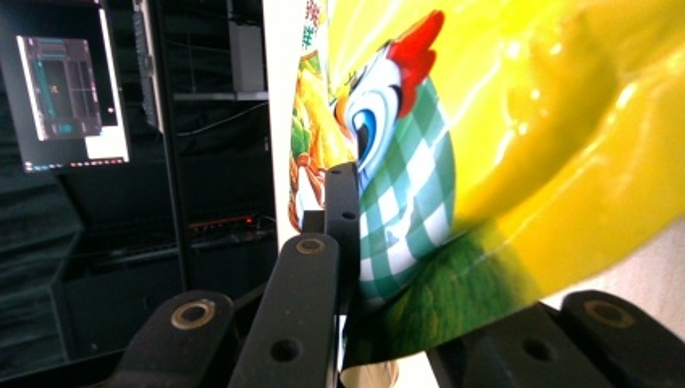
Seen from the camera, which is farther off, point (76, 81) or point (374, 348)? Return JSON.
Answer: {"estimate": "point (76, 81)"}
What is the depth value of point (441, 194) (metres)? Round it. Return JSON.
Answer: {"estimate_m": 0.06}
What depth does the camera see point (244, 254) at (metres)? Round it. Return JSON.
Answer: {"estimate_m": 1.55}
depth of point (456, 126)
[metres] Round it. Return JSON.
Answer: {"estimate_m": 0.07}
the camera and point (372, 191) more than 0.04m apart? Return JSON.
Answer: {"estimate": true}
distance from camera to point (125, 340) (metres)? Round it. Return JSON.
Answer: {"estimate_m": 1.58}
